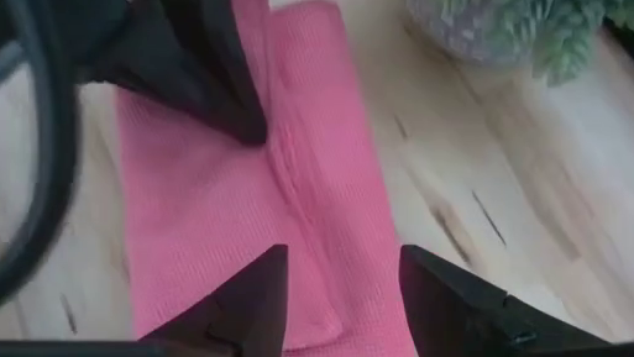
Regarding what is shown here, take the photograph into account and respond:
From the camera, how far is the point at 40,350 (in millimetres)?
34

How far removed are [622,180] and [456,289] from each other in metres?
0.18

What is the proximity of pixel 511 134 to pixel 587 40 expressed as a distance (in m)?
0.07

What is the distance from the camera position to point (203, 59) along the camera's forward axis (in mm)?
151

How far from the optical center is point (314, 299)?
159 millimetres

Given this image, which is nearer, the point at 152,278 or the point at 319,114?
the point at 152,278

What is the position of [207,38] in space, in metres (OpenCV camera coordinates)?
(-0.039, -0.049, 0.141)

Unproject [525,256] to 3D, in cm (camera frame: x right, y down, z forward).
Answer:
(9.5, 3.6, 18.4)

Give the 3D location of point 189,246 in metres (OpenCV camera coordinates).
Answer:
(-0.052, 0.028, 0.162)

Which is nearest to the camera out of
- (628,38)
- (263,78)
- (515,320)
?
(515,320)

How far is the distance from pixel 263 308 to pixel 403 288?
0.04 meters

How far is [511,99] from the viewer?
0.686 feet

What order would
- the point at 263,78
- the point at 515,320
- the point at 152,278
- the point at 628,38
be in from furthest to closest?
the point at 628,38
the point at 263,78
the point at 152,278
the point at 515,320

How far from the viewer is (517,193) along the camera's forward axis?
0.19 metres

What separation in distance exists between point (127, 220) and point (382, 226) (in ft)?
0.35

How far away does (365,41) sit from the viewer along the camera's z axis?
0.696ft

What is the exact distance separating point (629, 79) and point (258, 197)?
20.9 centimetres

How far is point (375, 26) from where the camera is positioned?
215 millimetres

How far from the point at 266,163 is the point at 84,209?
3.20 inches

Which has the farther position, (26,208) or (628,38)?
(628,38)

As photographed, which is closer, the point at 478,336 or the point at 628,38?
the point at 478,336

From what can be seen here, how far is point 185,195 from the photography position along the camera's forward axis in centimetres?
16.8

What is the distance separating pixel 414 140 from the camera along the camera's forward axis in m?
0.20
